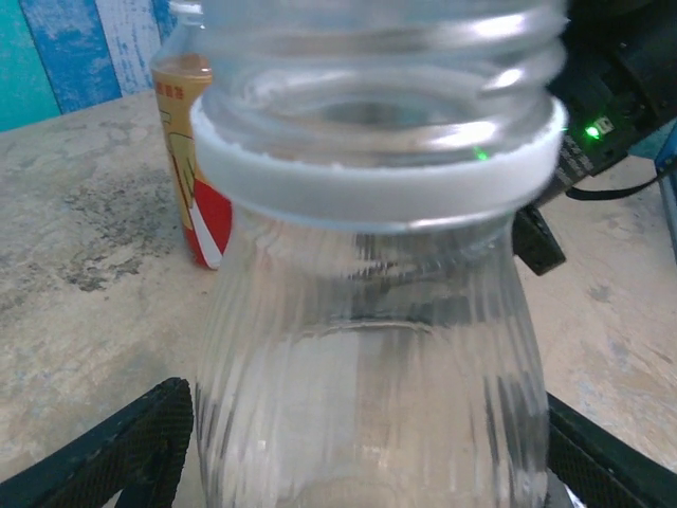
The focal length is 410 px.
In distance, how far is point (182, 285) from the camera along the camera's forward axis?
0.294m

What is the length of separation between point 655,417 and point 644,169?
38.9 centimetres

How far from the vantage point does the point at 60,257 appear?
0.311 m

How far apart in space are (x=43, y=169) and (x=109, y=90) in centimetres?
24.5

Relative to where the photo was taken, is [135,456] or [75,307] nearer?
[135,456]

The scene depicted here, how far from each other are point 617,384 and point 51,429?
1.034 feet

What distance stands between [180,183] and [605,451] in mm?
263

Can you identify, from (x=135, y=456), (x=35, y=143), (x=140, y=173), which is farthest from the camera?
(x=35, y=143)

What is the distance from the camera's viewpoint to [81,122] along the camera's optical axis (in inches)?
20.53

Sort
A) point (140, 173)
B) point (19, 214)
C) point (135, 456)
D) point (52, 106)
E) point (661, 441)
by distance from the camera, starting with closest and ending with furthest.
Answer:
point (135, 456)
point (661, 441)
point (19, 214)
point (140, 173)
point (52, 106)

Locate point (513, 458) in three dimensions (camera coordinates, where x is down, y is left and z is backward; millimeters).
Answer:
(36, -30, -71)

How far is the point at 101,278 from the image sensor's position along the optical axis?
0.970 ft

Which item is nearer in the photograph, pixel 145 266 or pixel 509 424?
pixel 509 424

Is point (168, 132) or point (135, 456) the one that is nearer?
point (135, 456)

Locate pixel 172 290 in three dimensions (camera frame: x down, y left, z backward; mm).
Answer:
(25, 118, -290)

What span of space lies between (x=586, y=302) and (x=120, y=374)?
317mm

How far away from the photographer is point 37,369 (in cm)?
23.3

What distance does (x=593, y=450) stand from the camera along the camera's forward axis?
2.46 inches

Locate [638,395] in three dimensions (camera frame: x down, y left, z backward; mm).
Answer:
(83, -176, -241)

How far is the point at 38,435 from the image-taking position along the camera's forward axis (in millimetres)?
203

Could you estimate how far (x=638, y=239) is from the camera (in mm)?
376

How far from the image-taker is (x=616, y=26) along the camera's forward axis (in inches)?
5.94

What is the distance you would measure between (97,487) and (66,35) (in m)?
0.653
